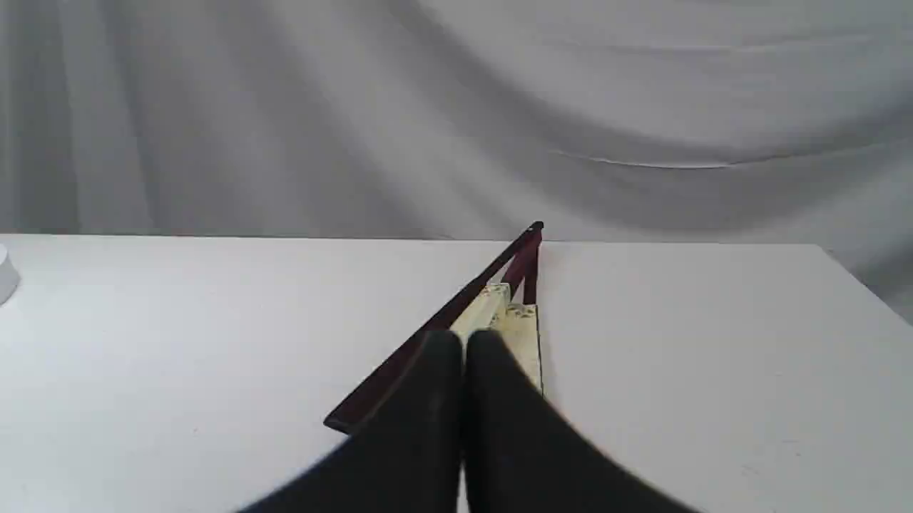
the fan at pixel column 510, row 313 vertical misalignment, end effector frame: down by 19.2cm
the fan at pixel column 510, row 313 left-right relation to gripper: right
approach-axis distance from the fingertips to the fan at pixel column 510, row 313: 39.4cm
